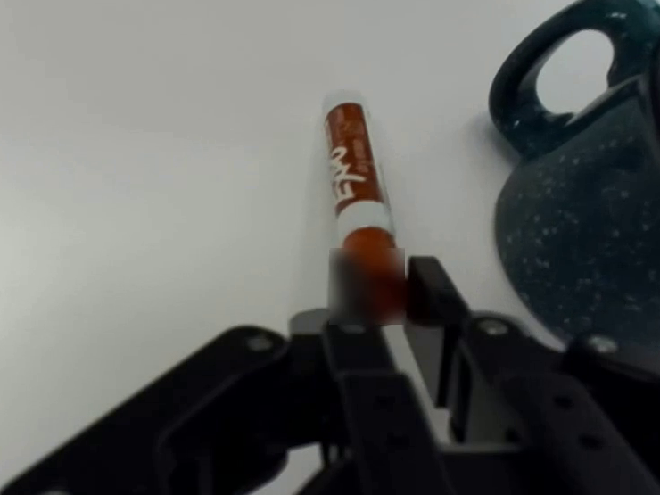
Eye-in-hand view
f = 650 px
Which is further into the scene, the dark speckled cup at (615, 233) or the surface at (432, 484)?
The dark speckled cup at (615, 233)

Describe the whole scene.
The view looks down past a black robotic gripper onto a plain white surface. A reddish-brown Expo marker with white bands lies in front of the gripper, and its near end is partly blurred. A dark blue-green speckled mug with a handle is partly in view on the right.

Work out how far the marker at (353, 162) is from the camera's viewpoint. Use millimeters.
About 220 mm

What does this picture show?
A black gripper is reaching toward a reddish-brown and white Expo marker on a white surface, with a dark speckled mug off to the right.

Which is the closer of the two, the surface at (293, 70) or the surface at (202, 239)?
The surface at (202, 239)

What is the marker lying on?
The marker is lying on a white surface.

